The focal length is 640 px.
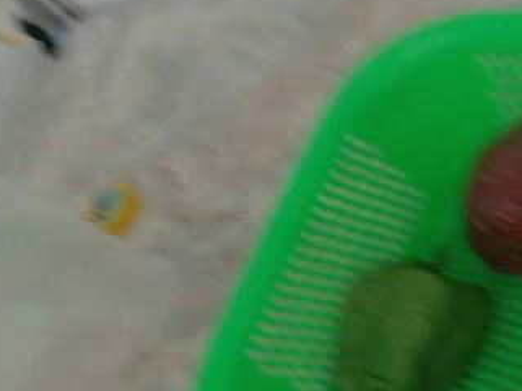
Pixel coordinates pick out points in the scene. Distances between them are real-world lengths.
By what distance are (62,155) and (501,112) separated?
47.6cm

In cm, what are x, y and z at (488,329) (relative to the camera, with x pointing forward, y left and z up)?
(33.2, -11.7, -7.0)

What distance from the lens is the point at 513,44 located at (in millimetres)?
304

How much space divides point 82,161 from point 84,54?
18.2cm

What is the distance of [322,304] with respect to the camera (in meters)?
0.338

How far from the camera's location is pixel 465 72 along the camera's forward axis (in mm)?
329

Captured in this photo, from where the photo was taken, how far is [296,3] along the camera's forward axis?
0.570 metres

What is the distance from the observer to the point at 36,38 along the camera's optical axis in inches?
33.53

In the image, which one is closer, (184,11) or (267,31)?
(267,31)

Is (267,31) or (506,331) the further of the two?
(267,31)

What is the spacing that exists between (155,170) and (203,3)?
20.3 centimetres

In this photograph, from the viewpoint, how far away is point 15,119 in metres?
0.827

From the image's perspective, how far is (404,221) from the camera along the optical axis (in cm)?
36.9

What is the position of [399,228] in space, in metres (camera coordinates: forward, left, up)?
(0.367, -0.078, -0.019)

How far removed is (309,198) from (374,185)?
4.7cm

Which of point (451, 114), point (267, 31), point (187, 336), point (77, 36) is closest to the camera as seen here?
point (451, 114)

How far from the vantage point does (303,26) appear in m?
0.548
